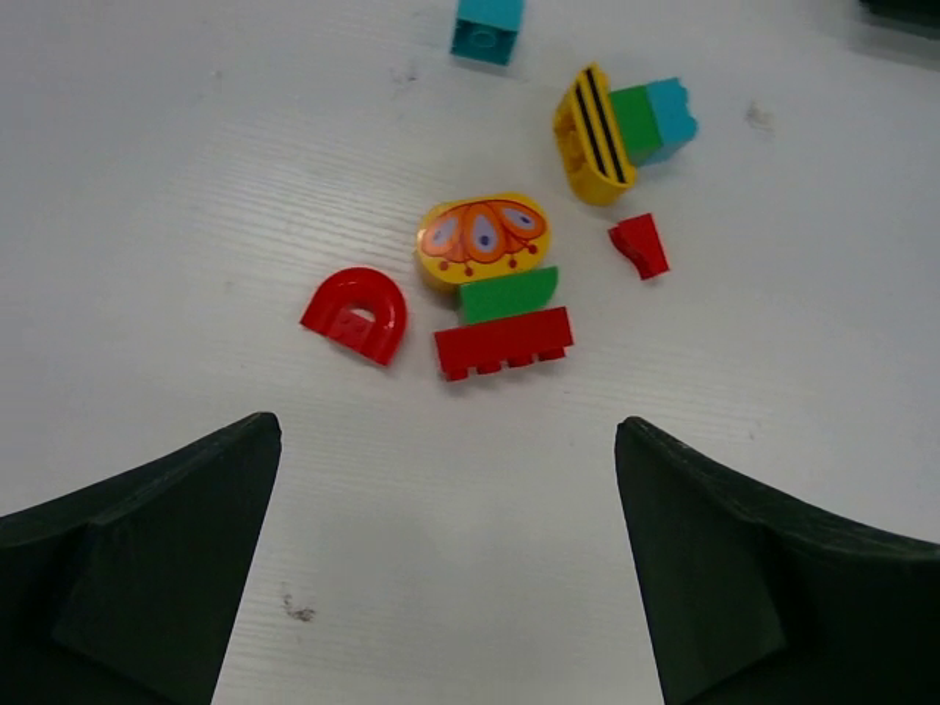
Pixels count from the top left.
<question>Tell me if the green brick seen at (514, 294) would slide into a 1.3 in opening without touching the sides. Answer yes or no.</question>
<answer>Yes.</answer>
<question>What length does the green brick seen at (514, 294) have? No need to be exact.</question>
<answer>2 in.</answer>
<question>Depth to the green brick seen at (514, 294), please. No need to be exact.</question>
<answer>10 in.</answer>
